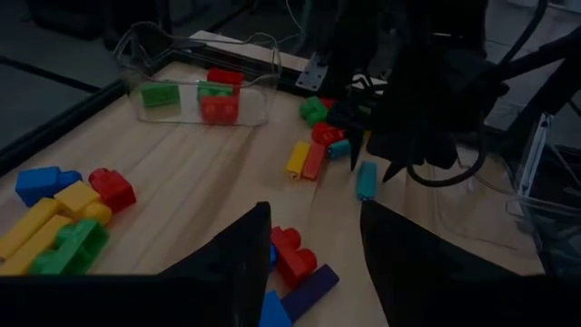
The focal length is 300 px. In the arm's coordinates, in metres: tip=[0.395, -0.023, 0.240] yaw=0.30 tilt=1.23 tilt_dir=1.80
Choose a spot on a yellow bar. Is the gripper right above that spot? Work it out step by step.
Yellow bar: pixel (16, 266)
Where the gripper would land: below the picture
Gap right in the picture ≈ -0.245 m
Gap up in the picture ≈ 0.085 m
Picture right, in the arm's axes = (cos(yaw), sin(yaw)) = (cos(0.30), sin(0.30)) = (0.955, 0.296)
Picture up, in the arm's axes = (-sin(yaw), cos(yaw)) = (-0.296, 0.955)
Move = gap right × picture right + gap up × picture up = -0.245 × (0.955, 0.296) + 0.085 × (-0.296, 0.955) = (-0.259, 0.009) m
Goal = tip + move = (0.395, -0.023) + (-0.259, 0.009) = (0.136, -0.014) m
Distance to move = √((-0.259)² + 0.009²) = 0.259 m
Lined up (within 0.02 m)? 0.259 ≥ 0.02, so no
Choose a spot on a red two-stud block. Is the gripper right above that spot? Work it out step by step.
Red two-stud block: pixel (219, 105)
Where the gripper would land: below the picture
Gap right in the picture ≈ -0.104 m
Gap up in the picture ≈ 0.385 m
Picture right, in the arm's axes = (cos(yaw), sin(yaw)) = (cos(0.30), sin(0.30)) = (0.955, 0.296)
Picture up, in the arm's axes = (-sin(yaw), cos(yaw)) = (-0.296, 0.955)
Move = gap right × picture right + gap up × picture up = -0.104 × (0.955, 0.296) + 0.385 × (-0.296, 0.955) = (-0.213, 0.337) m
Goal = tip + move = (0.395, -0.023) + (-0.213, 0.337) = (0.182, 0.314) m
Distance to move = √((-0.213)² + 0.337²) = 0.399 m
Lined up (within 0.02 m)? 0.399 ≥ 0.02, so no
